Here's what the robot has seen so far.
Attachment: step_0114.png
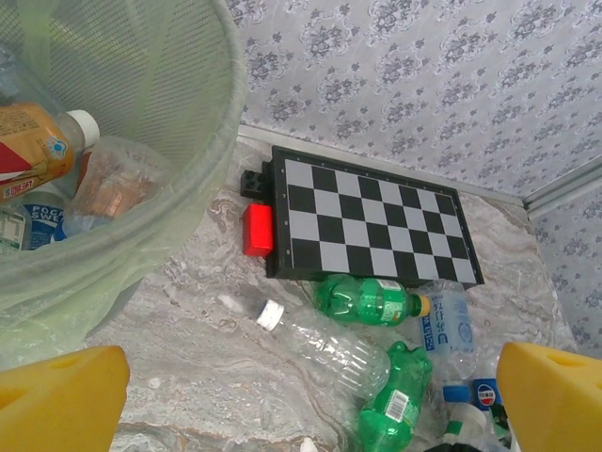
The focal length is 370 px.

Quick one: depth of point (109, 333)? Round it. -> 0.36m
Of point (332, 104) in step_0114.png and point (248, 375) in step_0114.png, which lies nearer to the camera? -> point (248, 375) in step_0114.png
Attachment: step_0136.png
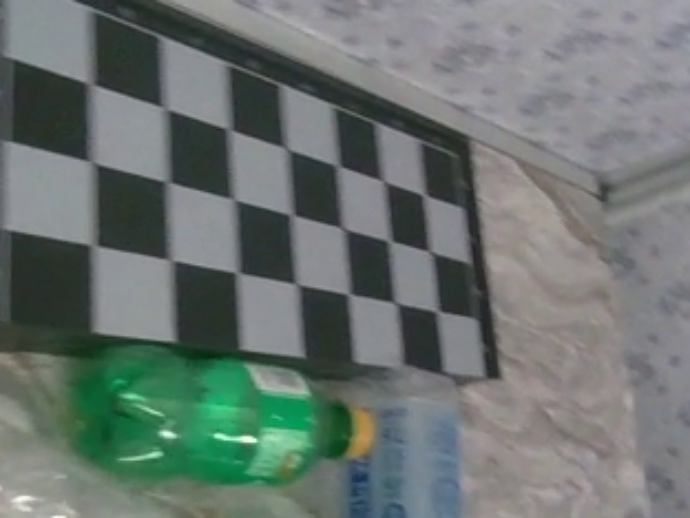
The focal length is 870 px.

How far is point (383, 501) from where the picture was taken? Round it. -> 0.47m
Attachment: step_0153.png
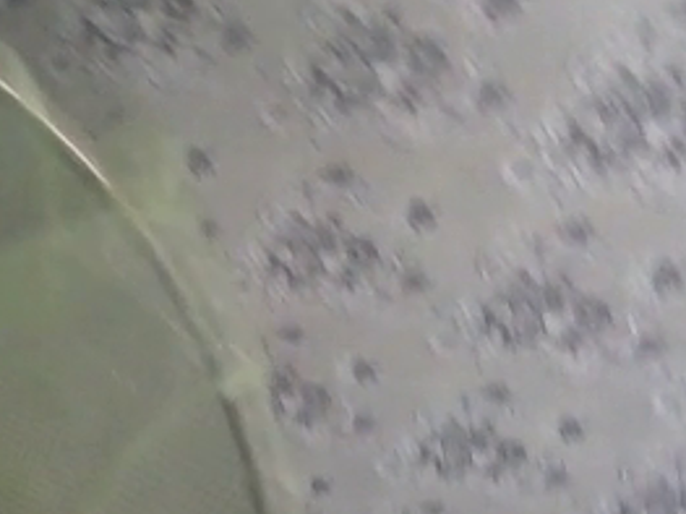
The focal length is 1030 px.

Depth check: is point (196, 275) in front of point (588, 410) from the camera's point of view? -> yes
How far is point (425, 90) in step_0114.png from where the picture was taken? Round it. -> 0.55m
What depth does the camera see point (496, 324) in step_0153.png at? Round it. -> 0.40m
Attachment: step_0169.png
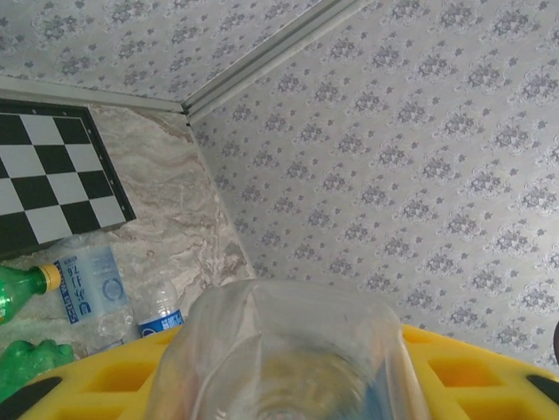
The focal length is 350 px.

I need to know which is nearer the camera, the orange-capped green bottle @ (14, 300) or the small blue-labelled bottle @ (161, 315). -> the orange-capped green bottle
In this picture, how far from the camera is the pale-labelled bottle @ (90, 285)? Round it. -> 0.40m
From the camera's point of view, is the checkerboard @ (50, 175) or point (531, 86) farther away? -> point (531, 86)
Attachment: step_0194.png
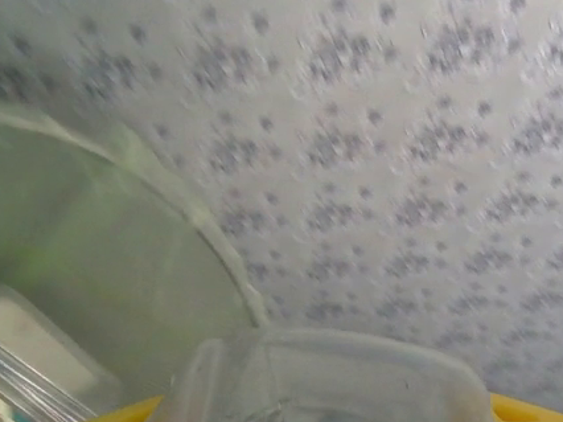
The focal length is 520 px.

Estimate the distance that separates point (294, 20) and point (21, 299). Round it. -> 0.24m
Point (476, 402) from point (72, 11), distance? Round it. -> 0.37m
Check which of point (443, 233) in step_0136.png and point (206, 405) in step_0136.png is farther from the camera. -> point (443, 233) in step_0136.png
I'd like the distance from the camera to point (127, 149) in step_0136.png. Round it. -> 0.42m
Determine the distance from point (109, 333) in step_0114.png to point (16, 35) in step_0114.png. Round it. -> 0.27m
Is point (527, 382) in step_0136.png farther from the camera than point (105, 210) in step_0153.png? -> yes
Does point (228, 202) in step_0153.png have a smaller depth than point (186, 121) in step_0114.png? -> no
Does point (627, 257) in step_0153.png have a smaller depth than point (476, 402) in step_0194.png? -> no
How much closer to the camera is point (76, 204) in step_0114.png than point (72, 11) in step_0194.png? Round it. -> 0.10m
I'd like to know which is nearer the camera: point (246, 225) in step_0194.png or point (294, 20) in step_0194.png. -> point (294, 20) in step_0194.png
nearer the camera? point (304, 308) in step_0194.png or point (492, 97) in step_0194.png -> point (492, 97) in step_0194.png
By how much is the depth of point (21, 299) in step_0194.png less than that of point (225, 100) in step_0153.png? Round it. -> 0.08m
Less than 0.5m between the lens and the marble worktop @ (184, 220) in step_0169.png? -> no
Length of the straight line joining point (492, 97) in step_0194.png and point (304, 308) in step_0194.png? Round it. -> 0.34m
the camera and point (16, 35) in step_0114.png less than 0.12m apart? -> no
